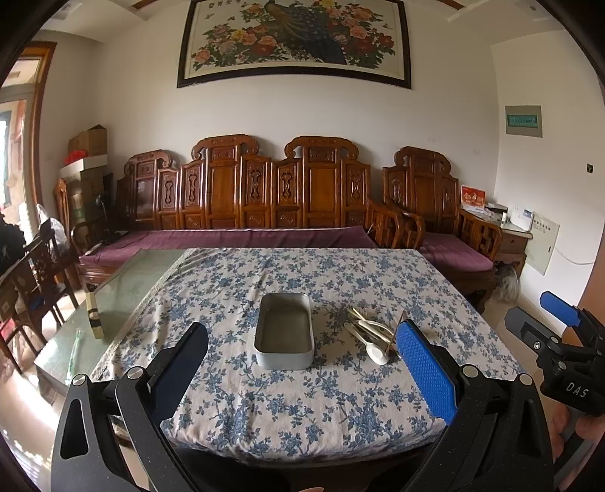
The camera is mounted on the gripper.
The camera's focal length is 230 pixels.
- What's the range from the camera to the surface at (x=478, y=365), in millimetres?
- Approx. 402 millimetres.
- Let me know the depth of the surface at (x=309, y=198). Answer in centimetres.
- Approx. 159.0 centimetres.
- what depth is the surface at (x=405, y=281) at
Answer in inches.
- Approx. 30.5 inches.
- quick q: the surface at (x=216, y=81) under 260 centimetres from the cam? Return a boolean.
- True
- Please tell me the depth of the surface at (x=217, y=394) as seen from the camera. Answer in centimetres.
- Approx. 37.4 centimetres.
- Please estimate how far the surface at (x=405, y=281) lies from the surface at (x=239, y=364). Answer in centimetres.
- Approx. 61.7 centimetres.
